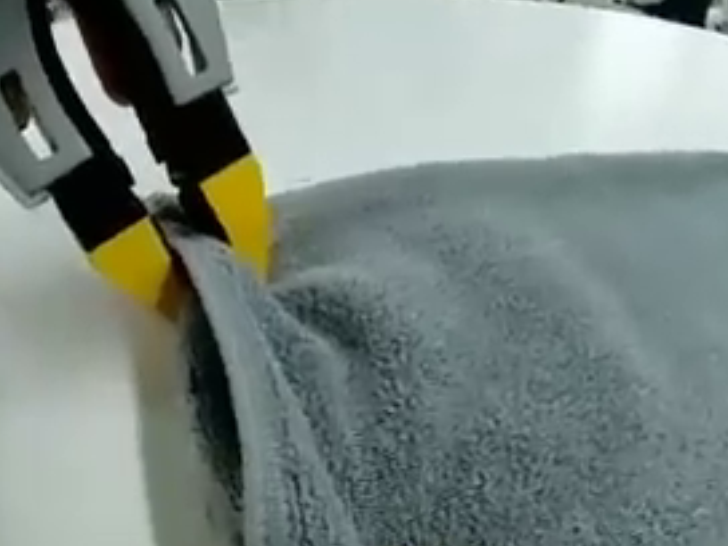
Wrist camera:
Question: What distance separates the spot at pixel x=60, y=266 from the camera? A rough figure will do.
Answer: 20 cm.

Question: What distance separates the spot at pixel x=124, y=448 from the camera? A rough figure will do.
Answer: 14 cm.

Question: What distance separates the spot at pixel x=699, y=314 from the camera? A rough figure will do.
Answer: 20 cm.

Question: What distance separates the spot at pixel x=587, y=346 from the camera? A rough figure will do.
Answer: 17 cm.

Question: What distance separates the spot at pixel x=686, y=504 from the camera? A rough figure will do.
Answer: 13 cm.

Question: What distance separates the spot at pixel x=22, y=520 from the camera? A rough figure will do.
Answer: 12 cm.

